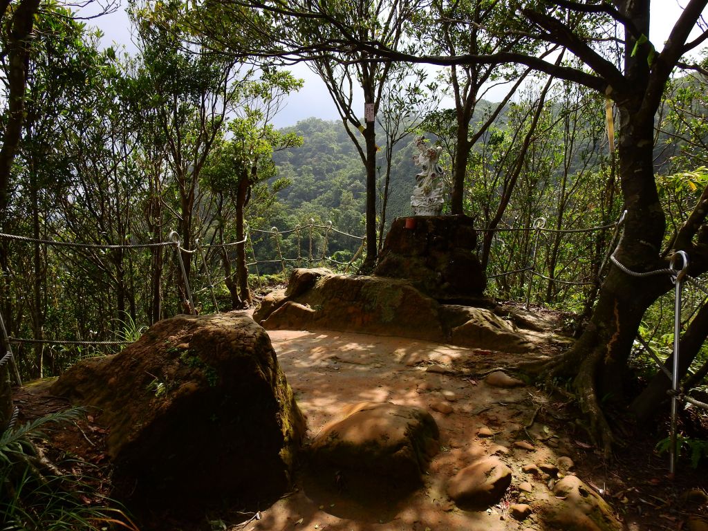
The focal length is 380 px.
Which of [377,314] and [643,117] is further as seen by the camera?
[377,314]

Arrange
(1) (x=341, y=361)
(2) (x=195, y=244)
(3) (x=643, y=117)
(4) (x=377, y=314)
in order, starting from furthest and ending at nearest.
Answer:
1. (2) (x=195, y=244)
2. (4) (x=377, y=314)
3. (1) (x=341, y=361)
4. (3) (x=643, y=117)

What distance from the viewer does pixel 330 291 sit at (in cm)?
594

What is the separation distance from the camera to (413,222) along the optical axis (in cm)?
616

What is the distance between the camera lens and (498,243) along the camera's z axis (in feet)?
42.1

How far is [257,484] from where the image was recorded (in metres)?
2.23

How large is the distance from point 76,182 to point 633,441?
795 cm

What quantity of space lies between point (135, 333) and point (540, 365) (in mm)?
4182

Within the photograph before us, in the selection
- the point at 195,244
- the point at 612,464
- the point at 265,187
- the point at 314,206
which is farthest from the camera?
the point at 314,206

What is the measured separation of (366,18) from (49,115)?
18.2 ft

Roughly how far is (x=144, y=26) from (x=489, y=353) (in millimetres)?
7846

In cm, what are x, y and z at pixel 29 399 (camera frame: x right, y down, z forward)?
(-202, 83, 239)

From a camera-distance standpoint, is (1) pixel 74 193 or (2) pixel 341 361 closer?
(2) pixel 341 361

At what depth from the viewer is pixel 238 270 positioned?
25.8 ft

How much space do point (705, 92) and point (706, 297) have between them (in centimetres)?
1072

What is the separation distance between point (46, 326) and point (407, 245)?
8160 millimetres

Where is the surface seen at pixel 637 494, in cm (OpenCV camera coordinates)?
(161, 130, 218)

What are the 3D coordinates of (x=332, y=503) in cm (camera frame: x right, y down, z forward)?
(-12, 134, 216)

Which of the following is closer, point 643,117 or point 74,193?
point 643,117

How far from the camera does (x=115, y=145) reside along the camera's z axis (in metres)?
6.74

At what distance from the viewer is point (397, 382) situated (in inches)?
140

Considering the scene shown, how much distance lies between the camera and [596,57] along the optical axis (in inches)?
109

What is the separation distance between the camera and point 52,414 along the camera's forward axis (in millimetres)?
1986
